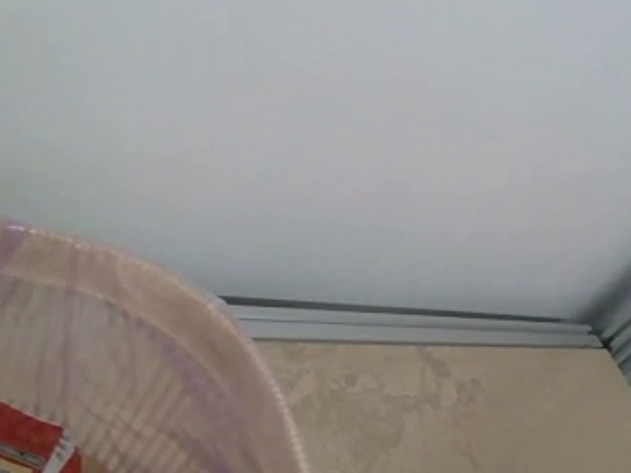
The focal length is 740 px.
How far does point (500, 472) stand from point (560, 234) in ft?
1.084

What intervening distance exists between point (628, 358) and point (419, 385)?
17.27 inches

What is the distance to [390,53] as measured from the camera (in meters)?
0.626

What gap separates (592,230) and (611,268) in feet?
0.390

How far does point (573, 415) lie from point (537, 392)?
5.2 centimetres

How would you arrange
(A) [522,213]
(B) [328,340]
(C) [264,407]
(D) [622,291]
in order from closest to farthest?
(C) [264,407] → (B) [328,340] → (A) [522,213] → (D) [622,291]

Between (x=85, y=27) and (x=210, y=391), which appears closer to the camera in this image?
(x=210, y=391)

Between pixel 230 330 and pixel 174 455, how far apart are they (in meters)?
0.062

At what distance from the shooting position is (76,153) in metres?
0.600

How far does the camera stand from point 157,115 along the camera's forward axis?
0.598 meters

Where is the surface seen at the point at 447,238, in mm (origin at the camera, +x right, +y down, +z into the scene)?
(151, 3, 836)

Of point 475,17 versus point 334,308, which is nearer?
point 475,17

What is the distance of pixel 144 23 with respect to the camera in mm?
538

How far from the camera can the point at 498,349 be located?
86.1 centimetres

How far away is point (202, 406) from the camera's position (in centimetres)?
26.7

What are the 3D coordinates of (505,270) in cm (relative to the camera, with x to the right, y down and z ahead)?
(24.2, 4.4, 92.6)

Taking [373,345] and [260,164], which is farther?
[373,345]

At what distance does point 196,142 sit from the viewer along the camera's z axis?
62.9 centimetres

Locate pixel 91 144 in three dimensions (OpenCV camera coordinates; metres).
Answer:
(-0.177, -0.072, 0.597)

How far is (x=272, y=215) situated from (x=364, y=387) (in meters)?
0.190

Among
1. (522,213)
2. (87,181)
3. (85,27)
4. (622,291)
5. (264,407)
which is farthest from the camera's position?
(622,291)

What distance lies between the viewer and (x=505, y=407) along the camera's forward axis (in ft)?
2.588

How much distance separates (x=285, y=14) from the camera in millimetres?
567
